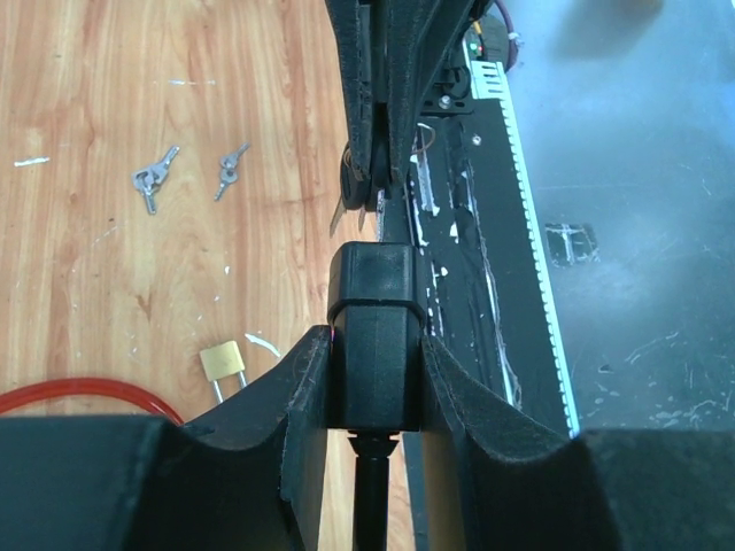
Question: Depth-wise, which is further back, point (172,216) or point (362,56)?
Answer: point (172,216)

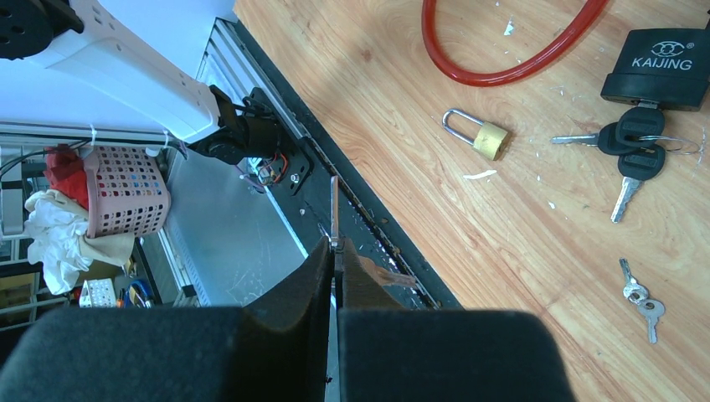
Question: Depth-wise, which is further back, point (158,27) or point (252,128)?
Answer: point (158,27)

